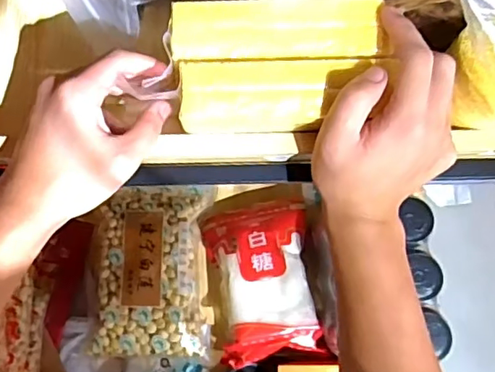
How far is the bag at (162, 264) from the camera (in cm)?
65.4
